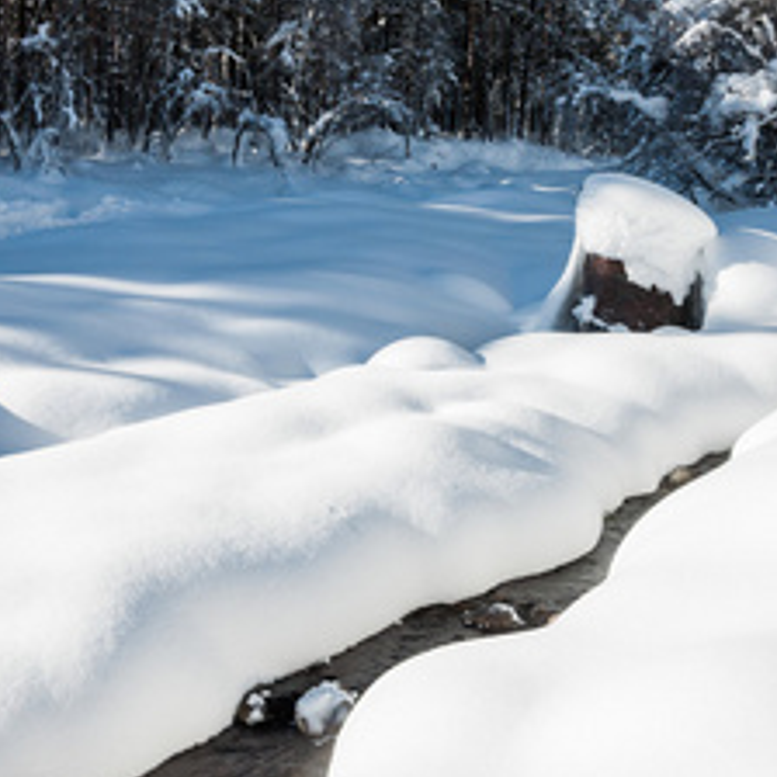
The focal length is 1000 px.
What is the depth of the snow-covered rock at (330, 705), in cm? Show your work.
Edge pixels: (339, 681), (303, 734)
Actual size ~ 18.5 cm
Size in the image = sqrt((339 - 303)**2 + (734 - 681)**2) = 64 px
Depth = focal length * actual size / size in the image = 1000 * 18.5 / 64 = 289.1 cm
